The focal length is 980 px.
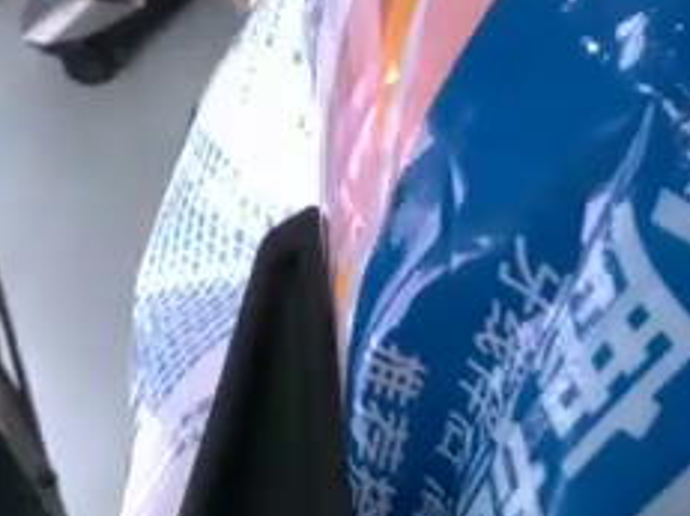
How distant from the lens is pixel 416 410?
0.254ft

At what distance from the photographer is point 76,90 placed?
253.5 cm

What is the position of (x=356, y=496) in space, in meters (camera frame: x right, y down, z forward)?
(0.001, 0.020, 0.081)

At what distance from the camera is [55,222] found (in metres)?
2.286

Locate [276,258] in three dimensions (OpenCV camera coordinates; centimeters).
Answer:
(-0.7, 0.0, 10.2)

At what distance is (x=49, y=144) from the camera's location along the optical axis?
8.133 feet

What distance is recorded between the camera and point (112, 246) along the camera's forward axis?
2.110m

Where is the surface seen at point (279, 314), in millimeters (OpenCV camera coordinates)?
(-6, 5, 96)

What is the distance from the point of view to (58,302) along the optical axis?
6.940 feet

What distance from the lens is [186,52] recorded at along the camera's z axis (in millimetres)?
2289

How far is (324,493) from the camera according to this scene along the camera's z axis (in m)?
0.080

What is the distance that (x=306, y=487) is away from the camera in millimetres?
81
